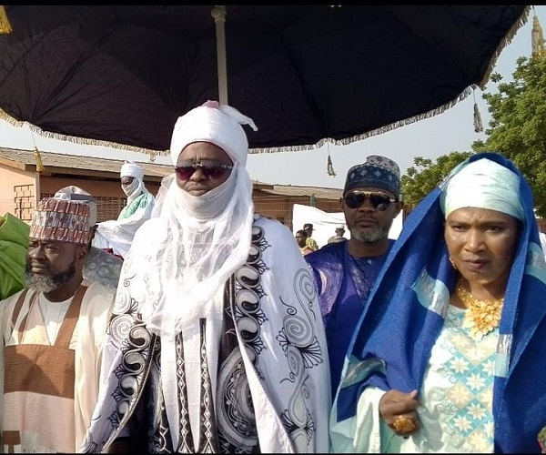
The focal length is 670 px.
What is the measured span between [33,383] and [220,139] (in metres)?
1.35

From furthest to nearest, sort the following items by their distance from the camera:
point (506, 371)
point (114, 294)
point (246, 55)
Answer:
point (246, 55), point (114, 294), point (506, 371)

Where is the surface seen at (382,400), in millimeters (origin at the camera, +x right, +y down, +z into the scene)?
(409, 646, 2488)

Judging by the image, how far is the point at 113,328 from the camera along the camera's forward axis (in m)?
2.77

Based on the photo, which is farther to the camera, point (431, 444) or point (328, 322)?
point (328, 322)

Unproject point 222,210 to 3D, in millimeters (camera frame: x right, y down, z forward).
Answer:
(-209, -70, 2766)

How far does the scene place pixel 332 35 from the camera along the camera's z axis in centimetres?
391

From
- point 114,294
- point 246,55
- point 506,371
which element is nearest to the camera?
point 506,371

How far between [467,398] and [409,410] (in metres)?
0.21

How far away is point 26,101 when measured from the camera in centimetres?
426

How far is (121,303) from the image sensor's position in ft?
9.19

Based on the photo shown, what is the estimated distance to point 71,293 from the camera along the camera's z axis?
3.09 m

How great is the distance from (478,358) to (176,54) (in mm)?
2660

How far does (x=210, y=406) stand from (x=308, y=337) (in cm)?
46

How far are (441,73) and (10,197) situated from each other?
16.3 meters

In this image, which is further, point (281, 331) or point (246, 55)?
point (246, 55)

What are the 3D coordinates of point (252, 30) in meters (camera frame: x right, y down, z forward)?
(-0.12, -1.15, 3.90)

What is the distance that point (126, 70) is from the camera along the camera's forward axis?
4145 millimetres

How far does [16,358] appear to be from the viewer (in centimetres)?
297

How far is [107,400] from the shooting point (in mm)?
2701

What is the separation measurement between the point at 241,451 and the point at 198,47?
8.39ft

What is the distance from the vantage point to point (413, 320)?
8.40 ft

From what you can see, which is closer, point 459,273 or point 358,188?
point 459,273
